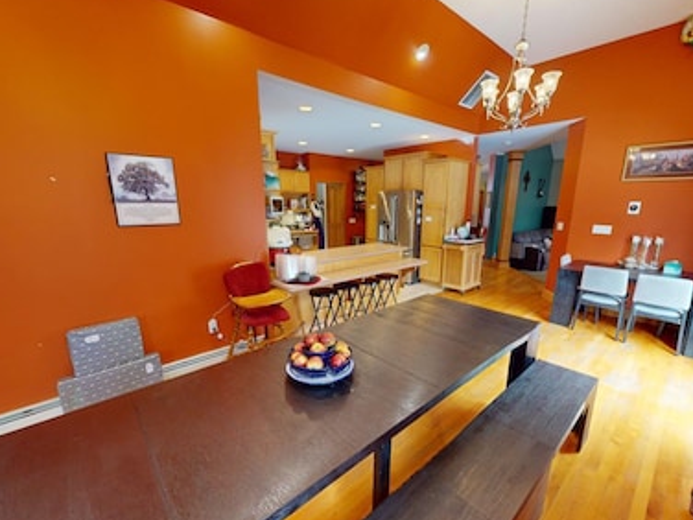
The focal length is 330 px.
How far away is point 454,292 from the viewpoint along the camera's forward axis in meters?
5.12

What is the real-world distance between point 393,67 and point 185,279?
292 centimetres

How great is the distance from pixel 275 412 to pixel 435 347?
0.85 meters

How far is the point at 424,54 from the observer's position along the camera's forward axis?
354 cm

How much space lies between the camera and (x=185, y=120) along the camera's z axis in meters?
2.52

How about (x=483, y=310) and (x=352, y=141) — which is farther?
(x=352, y=141)

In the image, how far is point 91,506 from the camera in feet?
2.52

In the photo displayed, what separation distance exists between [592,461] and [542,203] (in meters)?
7.03

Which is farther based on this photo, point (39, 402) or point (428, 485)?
point (39, 402)

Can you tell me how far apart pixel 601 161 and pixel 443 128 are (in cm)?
191

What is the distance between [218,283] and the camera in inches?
112

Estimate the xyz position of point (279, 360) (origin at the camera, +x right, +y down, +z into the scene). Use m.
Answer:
(-0.30, 0.47, 1.48)

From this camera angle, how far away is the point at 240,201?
2.87 meters

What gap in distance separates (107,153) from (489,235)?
7121 mm

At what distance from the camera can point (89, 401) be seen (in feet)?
7.35

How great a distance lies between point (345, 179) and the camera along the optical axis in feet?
25.6

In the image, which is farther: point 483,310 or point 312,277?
point 312,277

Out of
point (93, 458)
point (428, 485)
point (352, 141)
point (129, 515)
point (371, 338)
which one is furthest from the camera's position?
point (352, 141)

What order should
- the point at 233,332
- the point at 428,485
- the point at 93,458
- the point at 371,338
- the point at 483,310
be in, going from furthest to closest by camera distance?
the point at 233,332 → the point at 483,310 → the point at 371,338 → the point at 428,485 → the point at 93,458

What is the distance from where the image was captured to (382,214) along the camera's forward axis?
6.08 m

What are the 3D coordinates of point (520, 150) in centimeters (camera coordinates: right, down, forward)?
(346, -213, 649)

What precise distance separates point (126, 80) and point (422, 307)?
248 cm

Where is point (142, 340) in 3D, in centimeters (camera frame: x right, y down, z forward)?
(-153, 62, 248)
